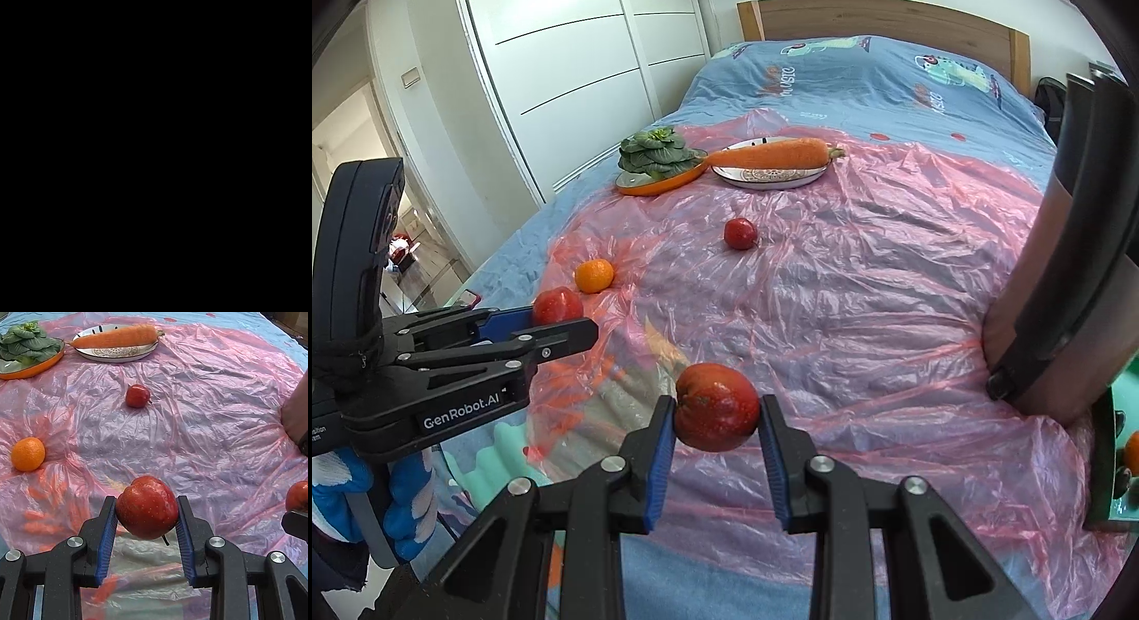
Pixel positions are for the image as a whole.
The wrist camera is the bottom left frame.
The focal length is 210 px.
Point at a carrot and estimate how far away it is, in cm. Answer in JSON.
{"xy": [117, 336], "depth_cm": 38.6}
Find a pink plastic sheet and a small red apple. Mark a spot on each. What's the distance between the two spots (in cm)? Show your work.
Pink plastic sheet: pixel (211, 408), depth ~ 30.6 cm
Small red apple: pixel (138, 395), depth ~ 29.0 cm
Gap across the image ~ 11.3 cm
Depth gap = 30.6 - 29.0 = 1.6 cm
Distance = sqrt(gap across the image**2 + depth gap**2) = sqrt(11.3**2 + 1.6**2) = 11.4 cm
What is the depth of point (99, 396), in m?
0.306
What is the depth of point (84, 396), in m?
0.302
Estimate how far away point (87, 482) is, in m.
0.221
